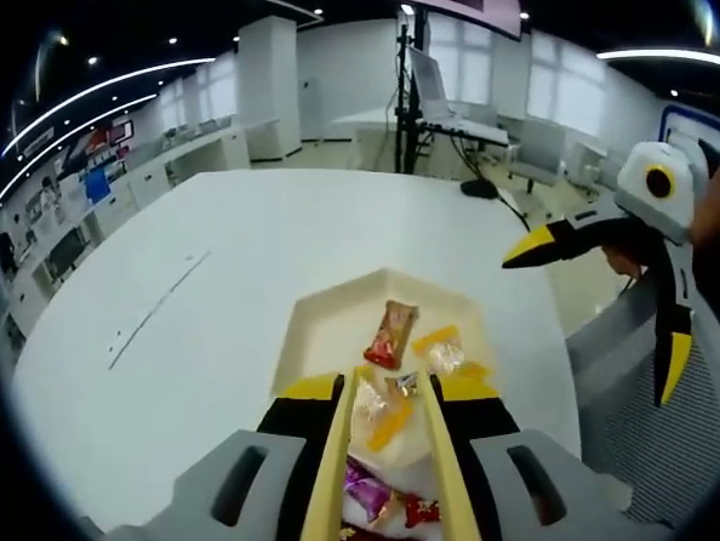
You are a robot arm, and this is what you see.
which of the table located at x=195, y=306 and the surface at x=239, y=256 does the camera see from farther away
That would be the surface at x=239, y=256.
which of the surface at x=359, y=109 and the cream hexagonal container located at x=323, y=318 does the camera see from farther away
That would be the surface at x=359, y=109.
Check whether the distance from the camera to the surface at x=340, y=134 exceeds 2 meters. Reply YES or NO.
YES
